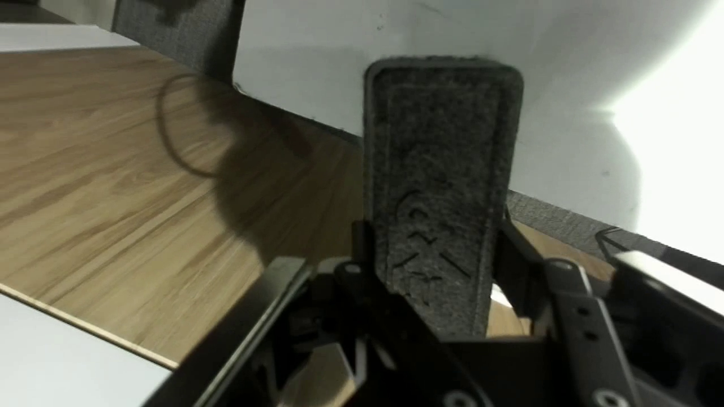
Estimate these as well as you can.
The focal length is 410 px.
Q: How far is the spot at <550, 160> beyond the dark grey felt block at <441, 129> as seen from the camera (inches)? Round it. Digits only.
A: 3
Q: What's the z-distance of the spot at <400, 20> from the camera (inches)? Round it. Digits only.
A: 8
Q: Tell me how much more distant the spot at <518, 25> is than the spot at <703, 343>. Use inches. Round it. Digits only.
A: 4
